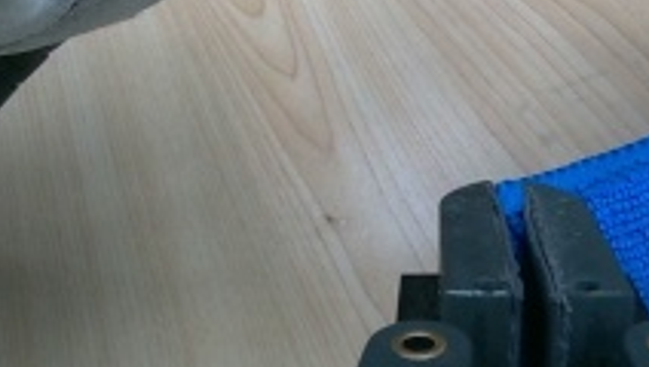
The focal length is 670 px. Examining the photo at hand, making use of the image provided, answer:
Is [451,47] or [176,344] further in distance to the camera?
[451,47]

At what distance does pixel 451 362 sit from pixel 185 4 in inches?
9.92

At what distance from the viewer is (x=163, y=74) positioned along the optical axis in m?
0.264

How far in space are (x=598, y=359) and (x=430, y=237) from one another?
13.6cm

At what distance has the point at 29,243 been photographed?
22.2 centimetres

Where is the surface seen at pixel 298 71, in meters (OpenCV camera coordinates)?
(-0.009, -0.042, 0.259)

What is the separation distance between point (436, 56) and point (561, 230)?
0.596ft

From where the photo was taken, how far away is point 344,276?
202mm

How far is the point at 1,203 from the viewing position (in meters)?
0.233

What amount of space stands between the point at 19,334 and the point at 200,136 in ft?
0.271

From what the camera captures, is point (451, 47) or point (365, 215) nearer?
point (365, 215)

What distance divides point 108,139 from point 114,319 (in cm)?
7.1

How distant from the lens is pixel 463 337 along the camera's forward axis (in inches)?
2.72

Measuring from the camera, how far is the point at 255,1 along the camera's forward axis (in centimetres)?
28.8

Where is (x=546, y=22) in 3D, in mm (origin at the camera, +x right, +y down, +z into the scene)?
(91, -66, 263)

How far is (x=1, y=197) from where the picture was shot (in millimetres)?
234

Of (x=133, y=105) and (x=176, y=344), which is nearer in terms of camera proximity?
(x=176, y=344)

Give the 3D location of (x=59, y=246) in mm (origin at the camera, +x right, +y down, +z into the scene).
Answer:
(-79, 19, 220)

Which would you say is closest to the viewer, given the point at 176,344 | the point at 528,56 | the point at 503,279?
the point at 503,279

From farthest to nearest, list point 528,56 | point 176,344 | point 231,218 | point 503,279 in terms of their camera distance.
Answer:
point 528,56, point 231,218, point 176,344, point 503,279

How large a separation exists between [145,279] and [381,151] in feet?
0.278

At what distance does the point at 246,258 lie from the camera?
0.688 ft

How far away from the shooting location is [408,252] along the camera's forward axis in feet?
0.670
